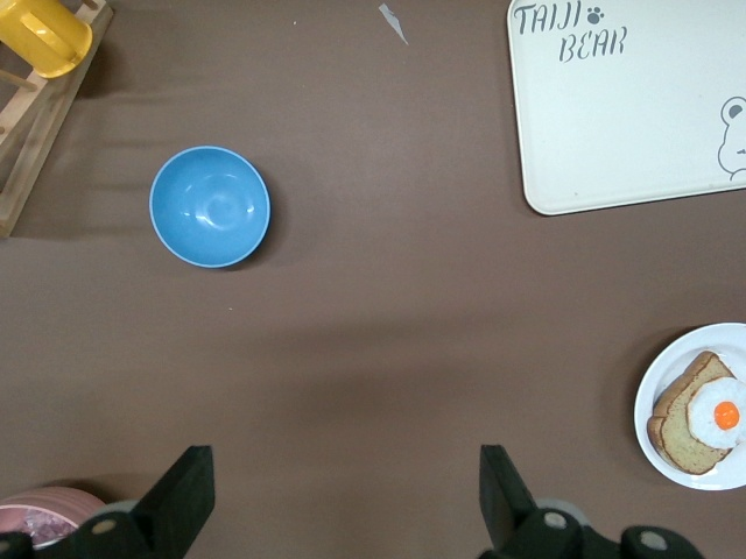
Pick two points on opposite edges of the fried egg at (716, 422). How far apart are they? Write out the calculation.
True size ≈ 8.4 cm
Opposite edges: (716, 380), (716, 447)
Size in pixels = 447 − 380 = 67 px
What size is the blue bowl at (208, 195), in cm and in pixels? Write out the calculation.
True size ≈ 13.9 cm
Opposite edges: (209, 146), (209, 267)
Size in pixels = 267 − 146 = 121 px
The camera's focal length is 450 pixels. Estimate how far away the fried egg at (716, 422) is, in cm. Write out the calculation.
Depth = focal length × true size ÷ size in pixels = 450 × 8.4 ÷ 67 = 56.4 cm
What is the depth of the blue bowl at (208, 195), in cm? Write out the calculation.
Depth = focal length × true size ÷ size in pixels = 450 × 13.9 ÷ 121 = 51.7 cm
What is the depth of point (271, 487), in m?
0.600
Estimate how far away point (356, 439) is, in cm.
59.3
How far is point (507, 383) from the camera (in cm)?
58.7
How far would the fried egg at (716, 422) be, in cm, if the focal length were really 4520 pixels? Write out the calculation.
Depth = focal length × true size ÷ size in pixels = 4520 × 8.4 ÷ 67 = 566.7 cm
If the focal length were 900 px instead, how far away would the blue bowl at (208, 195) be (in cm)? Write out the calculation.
Depth = focal length × true size ÷ size in pixels = 900 × 13.9 ÷ 121 = 103.4 cm
